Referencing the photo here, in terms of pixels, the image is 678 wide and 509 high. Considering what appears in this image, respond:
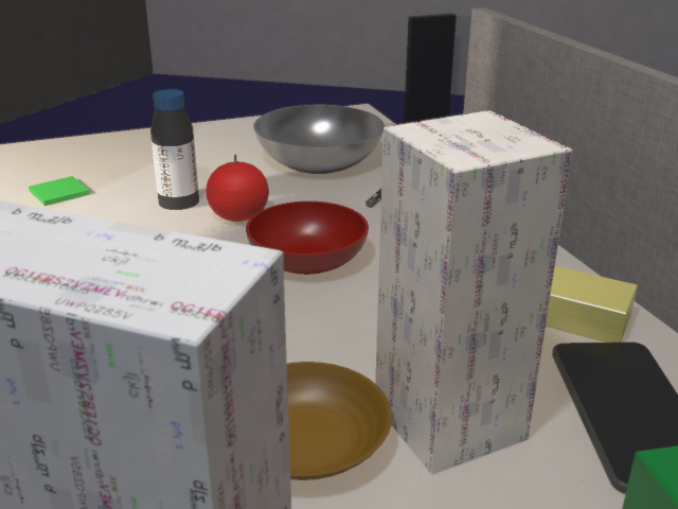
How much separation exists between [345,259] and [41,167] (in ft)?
1.462

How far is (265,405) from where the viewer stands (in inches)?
10.22

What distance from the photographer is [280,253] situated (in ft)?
0.821

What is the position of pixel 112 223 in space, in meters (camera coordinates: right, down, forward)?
(-0.077, -0.011, 0.268)

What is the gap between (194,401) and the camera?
21.5 centimetres

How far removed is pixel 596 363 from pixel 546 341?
0.048 m

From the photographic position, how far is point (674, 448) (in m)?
0.408

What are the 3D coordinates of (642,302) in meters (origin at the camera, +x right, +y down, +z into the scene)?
(0.351, 0.056, 0.905)

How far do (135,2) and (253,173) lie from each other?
0.211 meters

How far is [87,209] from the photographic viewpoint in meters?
0.820

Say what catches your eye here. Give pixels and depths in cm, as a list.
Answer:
- tile (58, 190): 84.9 cm
- bowl (309, 234): 75.2 cm
- phone (619, 401): 53.2 cm

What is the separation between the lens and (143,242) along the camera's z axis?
0.256 m

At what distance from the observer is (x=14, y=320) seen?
0.742 ft

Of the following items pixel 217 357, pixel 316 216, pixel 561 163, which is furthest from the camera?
pixel 316 216

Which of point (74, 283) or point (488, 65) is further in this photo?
point (488, 65)

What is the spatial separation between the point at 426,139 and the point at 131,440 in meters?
0.253

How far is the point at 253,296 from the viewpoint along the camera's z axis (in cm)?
23.5
